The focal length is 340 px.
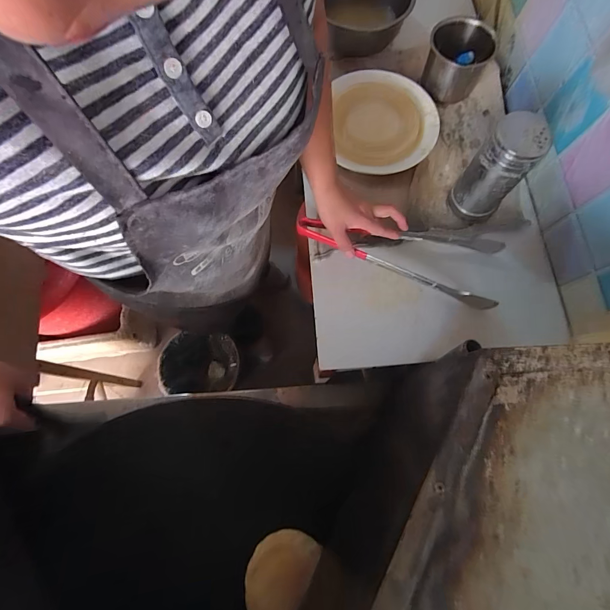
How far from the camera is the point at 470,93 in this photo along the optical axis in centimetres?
69.0

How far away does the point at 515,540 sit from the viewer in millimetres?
268

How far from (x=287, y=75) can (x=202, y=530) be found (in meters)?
0.70

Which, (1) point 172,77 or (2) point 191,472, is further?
(2) point 191,472

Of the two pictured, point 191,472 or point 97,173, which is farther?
point 191,472

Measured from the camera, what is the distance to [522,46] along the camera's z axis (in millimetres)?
633

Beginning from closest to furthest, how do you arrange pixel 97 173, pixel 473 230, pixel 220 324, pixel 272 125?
pixel 97 173, pixel 272 125, pixel 473 230, pixel 220 324

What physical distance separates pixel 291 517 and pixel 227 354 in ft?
1.89

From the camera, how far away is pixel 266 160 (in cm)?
27.5

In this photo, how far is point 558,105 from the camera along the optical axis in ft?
1.82

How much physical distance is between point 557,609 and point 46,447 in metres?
0.73

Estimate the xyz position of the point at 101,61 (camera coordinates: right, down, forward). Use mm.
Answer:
(-106, -127, 178)

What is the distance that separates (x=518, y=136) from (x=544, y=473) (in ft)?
1.38

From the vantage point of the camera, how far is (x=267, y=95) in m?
0.25

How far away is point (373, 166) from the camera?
64.3cm

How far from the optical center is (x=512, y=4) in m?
0.65

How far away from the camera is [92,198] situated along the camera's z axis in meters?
0.21

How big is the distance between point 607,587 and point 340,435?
429mm

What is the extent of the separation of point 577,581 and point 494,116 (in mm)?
727

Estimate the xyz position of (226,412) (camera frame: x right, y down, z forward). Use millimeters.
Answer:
(-168, 229, 730)

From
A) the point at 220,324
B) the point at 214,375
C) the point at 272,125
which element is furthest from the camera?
the point at 214,375

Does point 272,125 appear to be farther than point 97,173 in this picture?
Yes

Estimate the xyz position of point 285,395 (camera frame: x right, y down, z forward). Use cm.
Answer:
(-4.1, 19.7, 73.7)
